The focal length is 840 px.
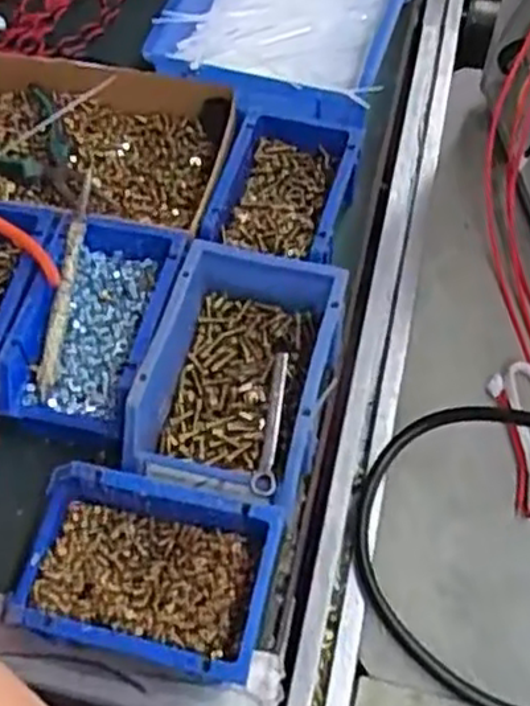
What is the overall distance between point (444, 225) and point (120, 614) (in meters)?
0.445

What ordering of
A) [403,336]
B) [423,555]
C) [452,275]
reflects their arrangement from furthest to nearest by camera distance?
[452,275]
[403,336]
[423,555]

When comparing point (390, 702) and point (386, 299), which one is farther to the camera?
point (386, 299)

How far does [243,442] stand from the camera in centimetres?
60.3

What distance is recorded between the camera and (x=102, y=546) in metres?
0.576

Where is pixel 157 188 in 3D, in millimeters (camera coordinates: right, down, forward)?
(-95, -146, 736)

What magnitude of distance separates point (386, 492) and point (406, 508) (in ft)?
0.060

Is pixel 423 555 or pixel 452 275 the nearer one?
pixel 423 555

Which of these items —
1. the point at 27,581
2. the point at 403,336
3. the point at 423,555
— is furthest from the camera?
the point at 403,336

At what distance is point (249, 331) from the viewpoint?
654 mm

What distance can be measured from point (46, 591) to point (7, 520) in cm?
7.5

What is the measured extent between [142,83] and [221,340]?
26.4cm

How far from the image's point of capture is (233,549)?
564 millimetres

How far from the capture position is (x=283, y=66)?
801 mm

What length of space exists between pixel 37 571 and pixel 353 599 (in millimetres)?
214

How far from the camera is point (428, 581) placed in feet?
2.005

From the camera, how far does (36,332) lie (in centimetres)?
62.7

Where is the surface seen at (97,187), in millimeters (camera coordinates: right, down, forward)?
(-151, -149, 750)

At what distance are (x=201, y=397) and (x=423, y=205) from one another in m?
0.301

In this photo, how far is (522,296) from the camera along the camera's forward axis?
0.720 metres

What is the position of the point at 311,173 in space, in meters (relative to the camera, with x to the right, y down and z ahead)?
(0.040, -0.155, 0.717)

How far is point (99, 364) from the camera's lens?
0.639 m
